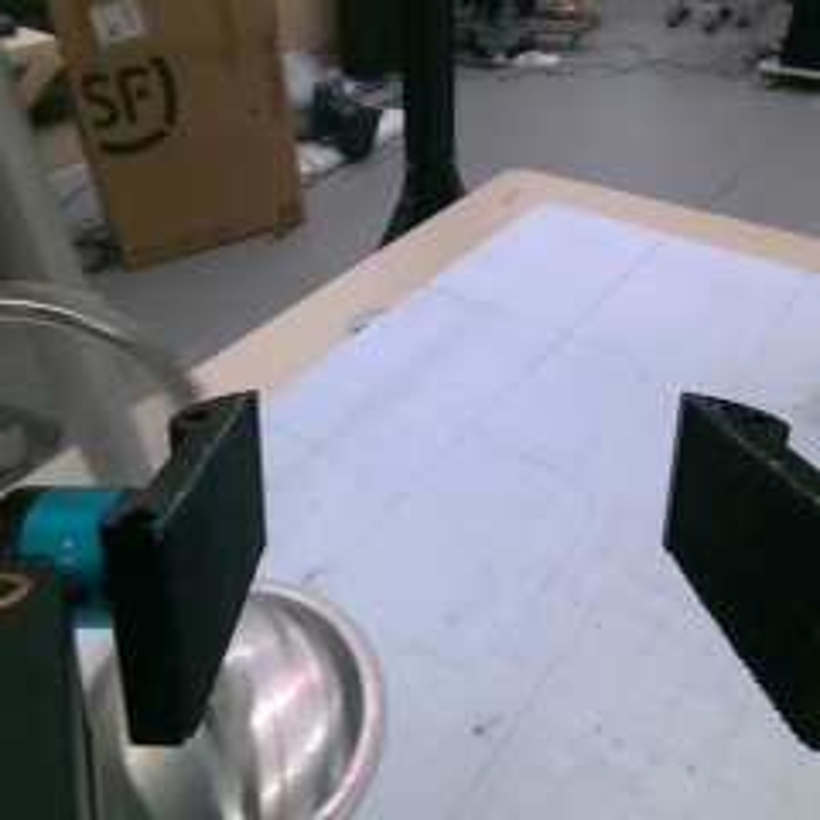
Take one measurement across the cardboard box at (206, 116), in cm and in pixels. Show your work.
True span ≈ 50.8 cm
Edge pixels: (84, 135), (286, 105)
Span in pixels = sqrt((286 - 84)^2 + (135 - 105)^2) = 204 px
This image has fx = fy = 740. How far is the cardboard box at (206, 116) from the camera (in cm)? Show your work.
Distance from the camera = focal length * true span / span in pixels = 740 * 50.8 / 204 = 184.3 cm
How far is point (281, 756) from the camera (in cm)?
31.5
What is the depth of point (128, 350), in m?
0.20
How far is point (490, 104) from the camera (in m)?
3.00
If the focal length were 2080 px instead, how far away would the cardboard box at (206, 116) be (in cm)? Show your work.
Distance from the camera = focal length * true span / span in pixels = 2080 * 50.8 / 204 = 518.0 cm
